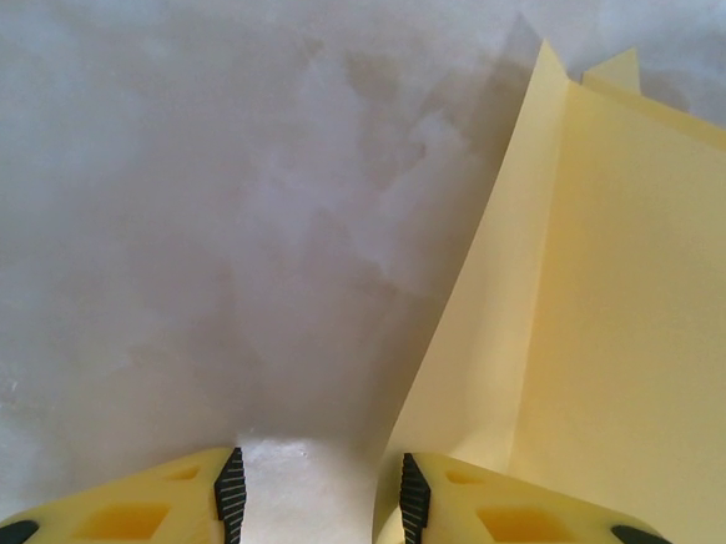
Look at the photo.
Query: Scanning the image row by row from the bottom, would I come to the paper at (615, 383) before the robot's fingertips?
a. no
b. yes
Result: a
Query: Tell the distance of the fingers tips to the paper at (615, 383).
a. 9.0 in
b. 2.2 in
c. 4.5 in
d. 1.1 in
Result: b
